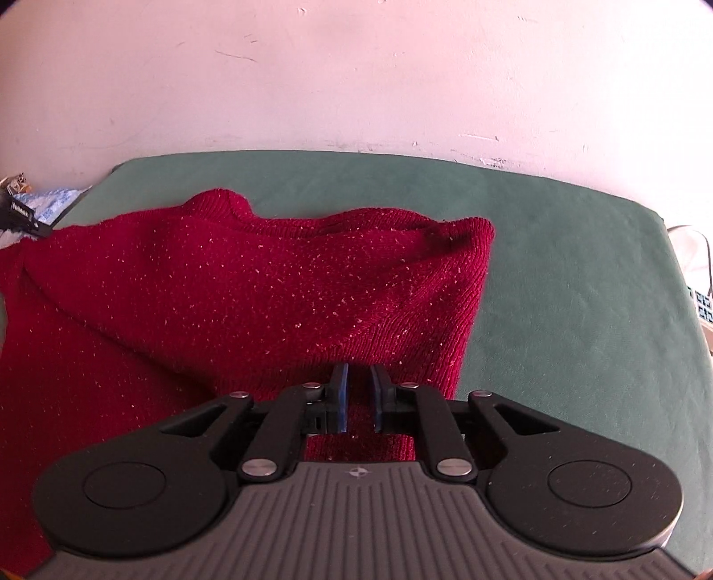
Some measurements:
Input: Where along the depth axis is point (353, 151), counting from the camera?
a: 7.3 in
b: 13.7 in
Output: b: 13.7 in
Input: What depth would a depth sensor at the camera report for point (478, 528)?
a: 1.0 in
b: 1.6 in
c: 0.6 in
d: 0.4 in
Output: b: 1.6 in
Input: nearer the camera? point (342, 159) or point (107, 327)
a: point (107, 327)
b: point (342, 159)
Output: a: point (107, 327)
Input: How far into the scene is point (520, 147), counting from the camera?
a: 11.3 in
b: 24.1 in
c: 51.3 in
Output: a: 11.3 in
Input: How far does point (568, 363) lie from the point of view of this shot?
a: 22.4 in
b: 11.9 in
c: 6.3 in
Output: c: 6.3 in
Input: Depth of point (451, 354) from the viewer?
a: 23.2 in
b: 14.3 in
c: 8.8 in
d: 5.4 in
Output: d: 5.4 in
